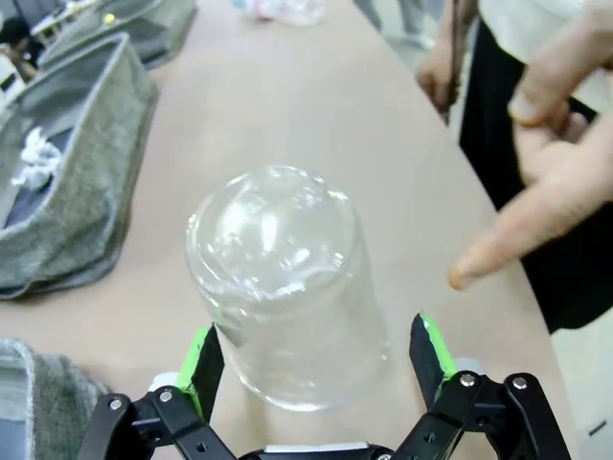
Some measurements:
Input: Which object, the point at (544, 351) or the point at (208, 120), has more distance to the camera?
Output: The point at (208, 120) lies farther out.
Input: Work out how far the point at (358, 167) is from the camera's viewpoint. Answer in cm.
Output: It's roughly 26.2 centimeters from the lens.
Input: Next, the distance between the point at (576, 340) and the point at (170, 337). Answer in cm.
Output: About 133.1 centimeters, straight-line.
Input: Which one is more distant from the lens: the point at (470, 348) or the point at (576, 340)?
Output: Probably the point at (576, 340).
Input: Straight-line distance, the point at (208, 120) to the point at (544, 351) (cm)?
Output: Roughly 34.3 centimeters in a straight line.
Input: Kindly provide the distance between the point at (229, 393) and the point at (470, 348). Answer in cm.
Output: 13.8 centimeters or so.
